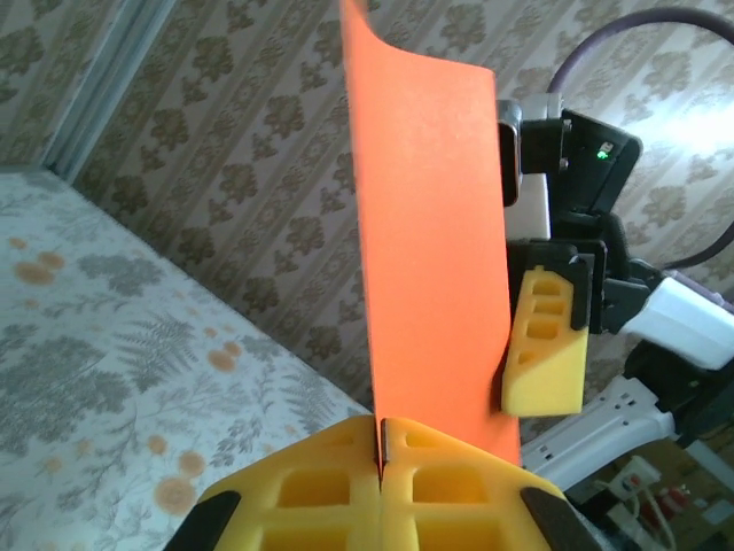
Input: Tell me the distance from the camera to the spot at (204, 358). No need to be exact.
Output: approx. 588 millimetres
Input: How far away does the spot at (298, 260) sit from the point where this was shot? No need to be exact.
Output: approx. 771 millimetres
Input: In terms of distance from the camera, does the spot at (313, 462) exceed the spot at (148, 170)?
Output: nope
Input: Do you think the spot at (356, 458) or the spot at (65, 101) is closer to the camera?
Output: the spot at (356, 458)
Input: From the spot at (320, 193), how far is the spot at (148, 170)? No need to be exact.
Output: approx. 298 millimetres
